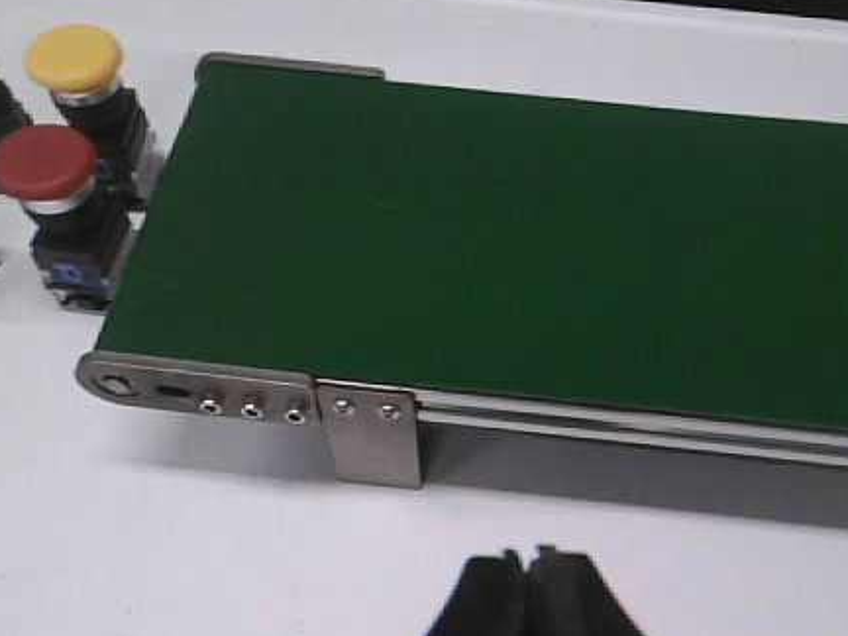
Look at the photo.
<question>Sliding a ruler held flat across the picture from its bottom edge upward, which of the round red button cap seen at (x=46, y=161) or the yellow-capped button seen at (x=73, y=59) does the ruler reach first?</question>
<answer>the round red button cap</answer>
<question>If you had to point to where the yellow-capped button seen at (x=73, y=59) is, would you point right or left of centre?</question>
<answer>left</answer>
